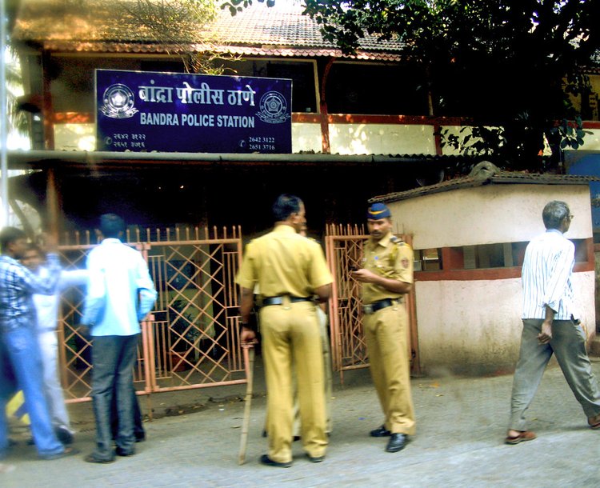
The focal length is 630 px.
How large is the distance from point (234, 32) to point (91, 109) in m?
2.94

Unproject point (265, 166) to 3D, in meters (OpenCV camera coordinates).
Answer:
(-0.60, -1.35, 10.87)

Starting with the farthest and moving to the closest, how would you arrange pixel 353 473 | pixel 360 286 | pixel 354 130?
pixel 354 130 → pixel 360 286 → pixel 353 473

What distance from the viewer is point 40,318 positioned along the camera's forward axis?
191 inches

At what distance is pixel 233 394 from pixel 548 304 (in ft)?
12.8

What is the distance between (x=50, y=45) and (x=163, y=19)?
1.86m

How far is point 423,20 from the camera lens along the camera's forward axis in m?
10.2

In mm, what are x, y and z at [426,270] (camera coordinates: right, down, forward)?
(1532, 316, 7660)

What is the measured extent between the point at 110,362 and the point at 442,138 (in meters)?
9.38

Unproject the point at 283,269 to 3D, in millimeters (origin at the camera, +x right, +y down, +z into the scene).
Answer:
(-109, 167, 4172)

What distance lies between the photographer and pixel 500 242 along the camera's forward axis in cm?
695

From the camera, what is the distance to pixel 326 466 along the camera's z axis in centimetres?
416

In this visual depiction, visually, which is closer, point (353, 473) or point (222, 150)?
point (353, 473)

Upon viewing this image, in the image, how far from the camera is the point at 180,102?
10445mm

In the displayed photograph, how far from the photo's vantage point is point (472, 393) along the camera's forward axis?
6227 millimetres

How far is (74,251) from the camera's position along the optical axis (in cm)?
654

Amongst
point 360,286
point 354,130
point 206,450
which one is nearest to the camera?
point 206,450

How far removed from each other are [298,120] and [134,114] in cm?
304

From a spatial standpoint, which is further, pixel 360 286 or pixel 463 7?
pixel 463 7

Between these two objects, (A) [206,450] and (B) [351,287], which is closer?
(A) [206,450]

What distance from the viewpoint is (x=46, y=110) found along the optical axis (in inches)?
415

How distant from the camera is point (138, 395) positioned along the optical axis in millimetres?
6957

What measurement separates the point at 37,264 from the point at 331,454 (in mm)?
2611
